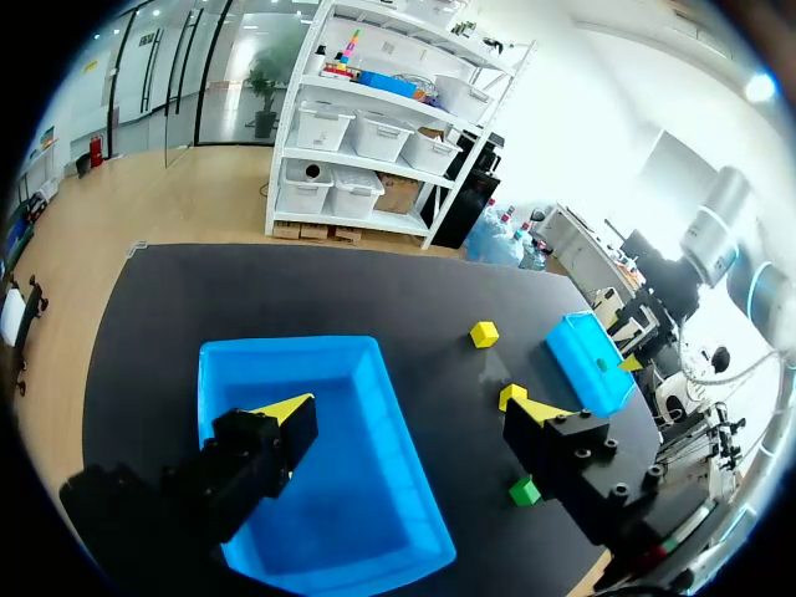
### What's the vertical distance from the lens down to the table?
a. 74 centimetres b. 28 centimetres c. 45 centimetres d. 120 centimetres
b

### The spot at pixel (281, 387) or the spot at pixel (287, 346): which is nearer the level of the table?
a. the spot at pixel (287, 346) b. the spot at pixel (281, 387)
b

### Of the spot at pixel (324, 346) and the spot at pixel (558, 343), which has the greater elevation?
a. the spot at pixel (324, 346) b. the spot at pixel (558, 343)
a

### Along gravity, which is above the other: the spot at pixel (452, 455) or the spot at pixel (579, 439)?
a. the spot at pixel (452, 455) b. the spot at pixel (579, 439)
b

